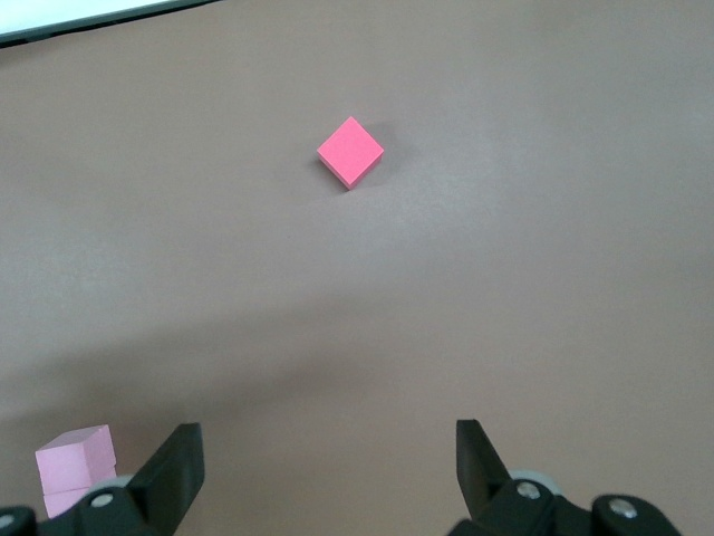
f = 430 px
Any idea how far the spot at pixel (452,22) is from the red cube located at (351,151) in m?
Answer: 0.229 m
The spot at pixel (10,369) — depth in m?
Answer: 0.609 m
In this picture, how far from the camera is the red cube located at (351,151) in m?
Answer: 0.523 m
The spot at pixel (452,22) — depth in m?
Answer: 0.566 m
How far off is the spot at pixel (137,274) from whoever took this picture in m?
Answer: 0.598 m
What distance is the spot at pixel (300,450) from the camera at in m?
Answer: 0.617 m
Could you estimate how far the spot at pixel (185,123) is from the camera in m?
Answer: 0.580 m
